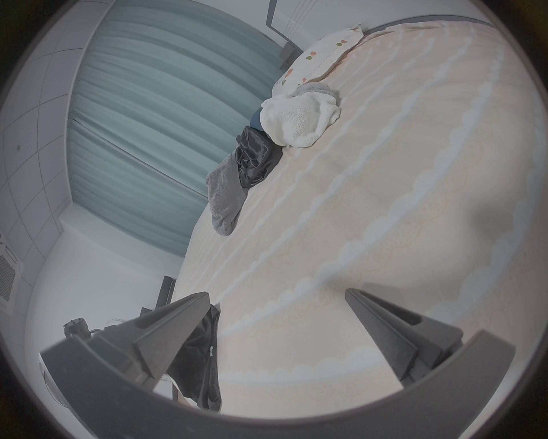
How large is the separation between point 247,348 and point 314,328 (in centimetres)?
11.3

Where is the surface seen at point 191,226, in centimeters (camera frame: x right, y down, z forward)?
(-120.6, 10.1, 200.1)

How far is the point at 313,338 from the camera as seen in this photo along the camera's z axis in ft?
0.34

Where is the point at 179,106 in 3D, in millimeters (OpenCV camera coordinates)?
(-868, -1048, 1014)

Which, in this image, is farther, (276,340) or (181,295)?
(181,295)

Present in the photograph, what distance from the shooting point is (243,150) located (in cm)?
37.4

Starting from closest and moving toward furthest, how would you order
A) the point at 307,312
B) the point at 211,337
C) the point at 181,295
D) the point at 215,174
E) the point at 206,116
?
the point at 307,312 < the point at 211,337 < the point at 215,174 < the point at 181,295 < the point at 206,116

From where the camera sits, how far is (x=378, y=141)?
0.429 ft

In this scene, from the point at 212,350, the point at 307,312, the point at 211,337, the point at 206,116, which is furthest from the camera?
the point at 206,116

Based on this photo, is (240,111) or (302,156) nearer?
(302,156)

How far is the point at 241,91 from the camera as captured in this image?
3.392ft

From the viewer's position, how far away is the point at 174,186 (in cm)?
155.1

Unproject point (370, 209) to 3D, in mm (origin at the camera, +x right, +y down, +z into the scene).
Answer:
(85, -9, 116)

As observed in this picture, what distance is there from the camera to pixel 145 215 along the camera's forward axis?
1.77 metres

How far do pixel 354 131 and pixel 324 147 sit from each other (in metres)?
0.05

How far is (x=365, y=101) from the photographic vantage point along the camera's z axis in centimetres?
16.9

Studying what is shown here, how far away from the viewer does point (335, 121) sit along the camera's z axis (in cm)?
21.7

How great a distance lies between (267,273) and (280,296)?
4.3cm

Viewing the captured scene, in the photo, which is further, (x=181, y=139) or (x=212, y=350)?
(x=181, y=139)

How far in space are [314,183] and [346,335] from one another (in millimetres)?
175

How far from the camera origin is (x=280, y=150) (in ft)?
1.13

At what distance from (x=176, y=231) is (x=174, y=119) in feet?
5.22

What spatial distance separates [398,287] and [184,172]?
1.85 m
